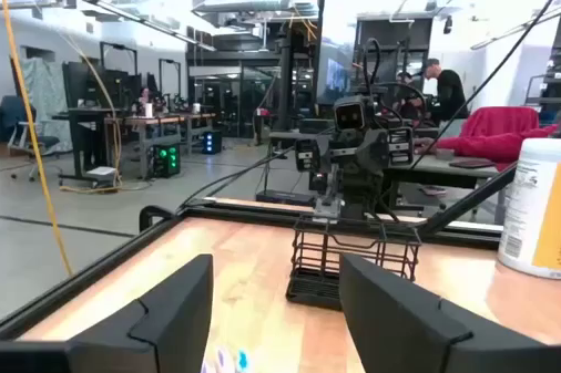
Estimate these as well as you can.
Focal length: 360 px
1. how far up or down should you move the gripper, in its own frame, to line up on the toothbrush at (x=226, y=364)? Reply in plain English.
The TCP, moving up or down in the end effector's frame to center on the toothbrush at (x=226, y=364), needs to go 8.3 inches down.
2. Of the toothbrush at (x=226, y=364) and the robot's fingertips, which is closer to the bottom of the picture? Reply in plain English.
The toothbrush at (x=226, y=364) is closer to the bottom edge than the robot's fingertips.
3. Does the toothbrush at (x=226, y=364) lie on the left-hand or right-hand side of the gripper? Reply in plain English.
The toothbrush at (x=226, y=364) lies to the gripper's left.
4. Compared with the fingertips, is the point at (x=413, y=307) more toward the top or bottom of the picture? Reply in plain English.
The point at (x=413, y=307) is closer to the bottom edge than the fingertips.
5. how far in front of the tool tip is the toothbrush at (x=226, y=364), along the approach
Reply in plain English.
Ignoring sideways offset, the toothbrush at (x=226, y=364) is ahead of the fingertips along the tool axis by 7.0 inches.
